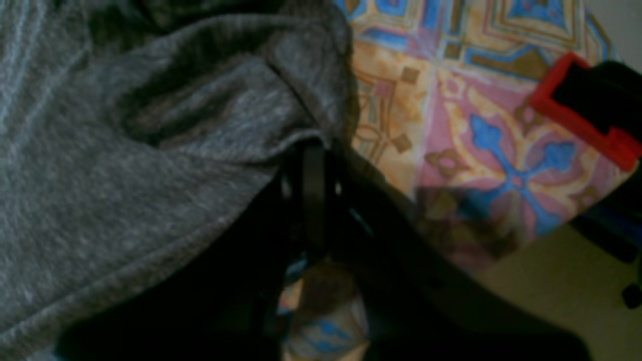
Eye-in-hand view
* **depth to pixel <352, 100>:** 12.7 centimeters
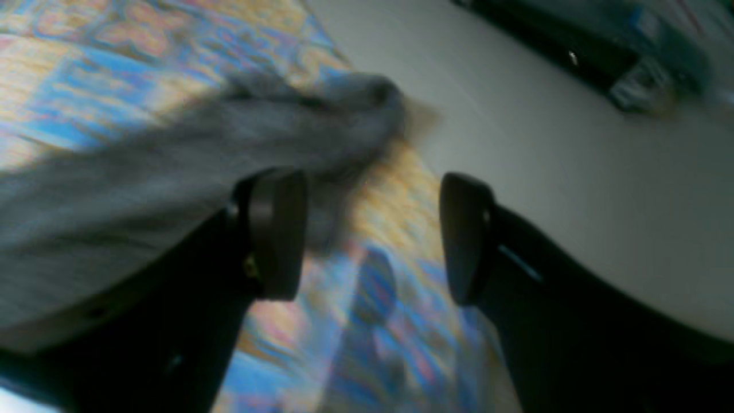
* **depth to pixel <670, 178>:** 26.9 centimeters
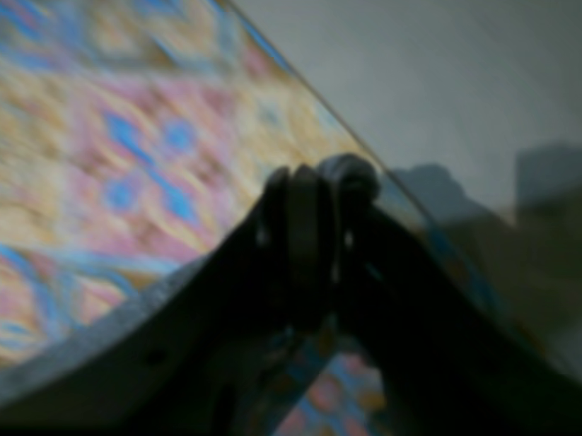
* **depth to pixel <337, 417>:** 16.4 centimeters
